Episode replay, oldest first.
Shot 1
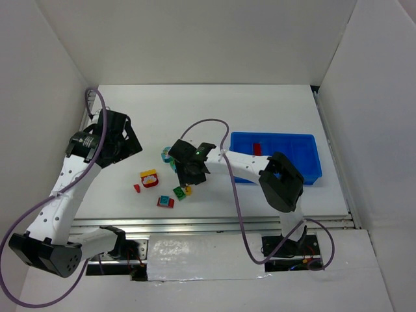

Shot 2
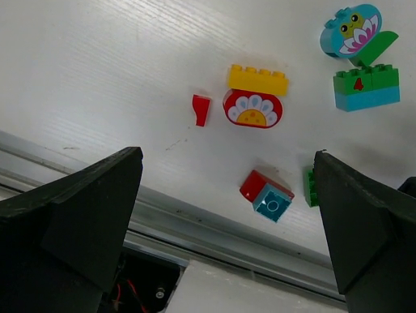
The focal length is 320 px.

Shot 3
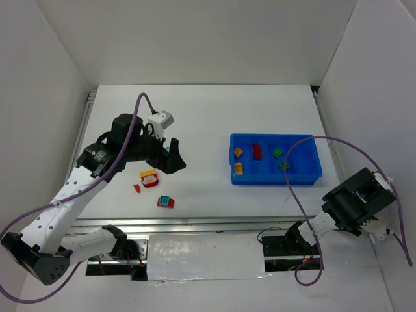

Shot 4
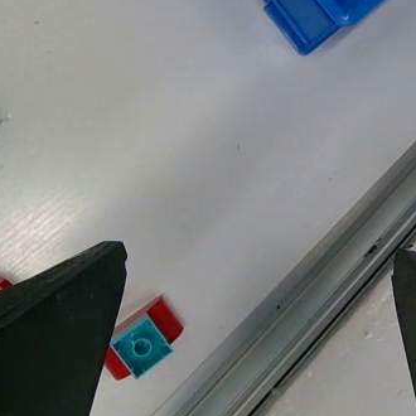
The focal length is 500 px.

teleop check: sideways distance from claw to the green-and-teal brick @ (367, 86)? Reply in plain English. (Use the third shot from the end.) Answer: Measured sideways from the fingers, the position of the green-and-teal brick @ (367, 86) is 5.8 inches to the right.
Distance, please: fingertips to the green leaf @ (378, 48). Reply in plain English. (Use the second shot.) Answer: Straight-line range from the fingertips to the green leaf @ (378, 48): 10.5 inches.
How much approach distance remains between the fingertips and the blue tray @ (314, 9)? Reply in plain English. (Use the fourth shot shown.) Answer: Counting only the direction the gripper points, the blue tray @ (314, 9) is ahead of the jaw tips by 10.6 inches.
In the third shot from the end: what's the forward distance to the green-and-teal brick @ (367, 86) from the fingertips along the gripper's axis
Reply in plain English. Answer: Ignoring sideways offset, the green-and-teal brick @ (367, 86) is ahead of the fingertips along the tool axis by 6.8 inches.
